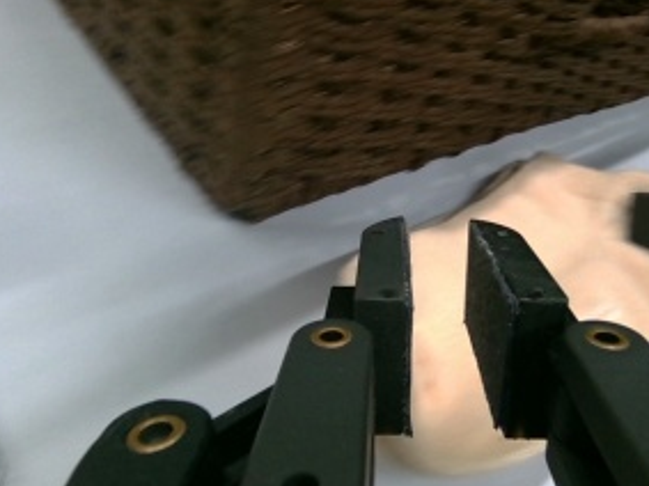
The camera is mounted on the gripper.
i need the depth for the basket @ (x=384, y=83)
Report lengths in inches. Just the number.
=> 6.4
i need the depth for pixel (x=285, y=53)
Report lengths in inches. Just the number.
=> 5.0
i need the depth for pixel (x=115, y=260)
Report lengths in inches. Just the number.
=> 6.0
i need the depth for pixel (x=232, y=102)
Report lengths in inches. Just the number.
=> 5.4
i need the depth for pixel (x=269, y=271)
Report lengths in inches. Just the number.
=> 6.3
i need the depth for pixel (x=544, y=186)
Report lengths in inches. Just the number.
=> 7.7
